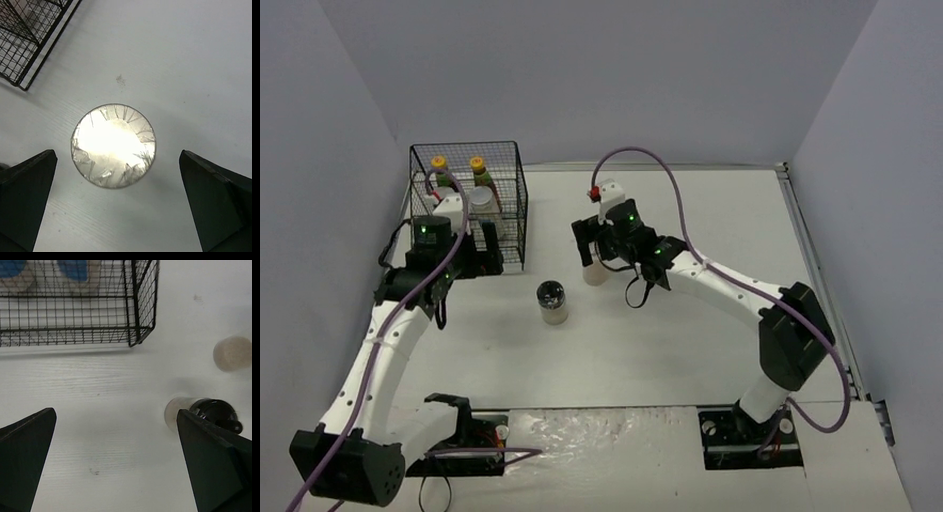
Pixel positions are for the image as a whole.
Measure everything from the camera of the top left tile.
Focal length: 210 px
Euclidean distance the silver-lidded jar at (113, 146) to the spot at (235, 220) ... 100 millimeters
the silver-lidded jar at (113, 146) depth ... 162 millimeters
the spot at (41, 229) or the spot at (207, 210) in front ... the spot at (207, 210)
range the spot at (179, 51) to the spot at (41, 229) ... 349 millimeters
